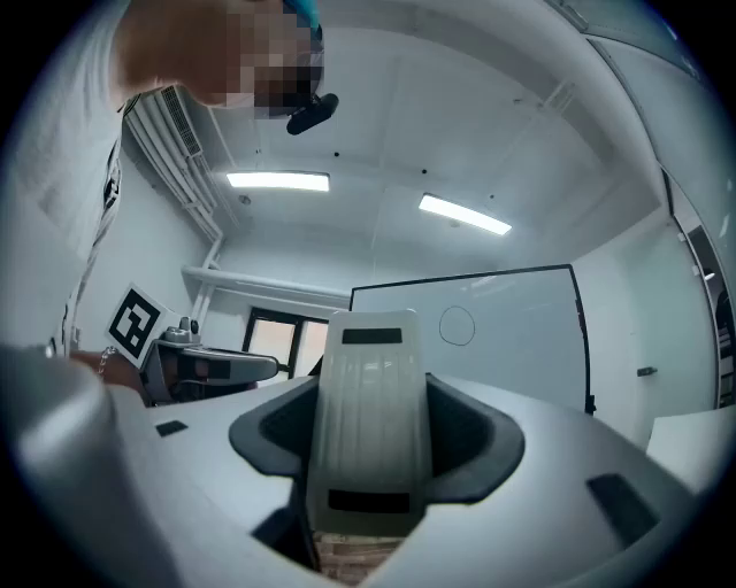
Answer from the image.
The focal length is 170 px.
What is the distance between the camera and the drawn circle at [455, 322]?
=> approx. 71.7 cm
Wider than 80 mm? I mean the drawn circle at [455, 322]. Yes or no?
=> yes
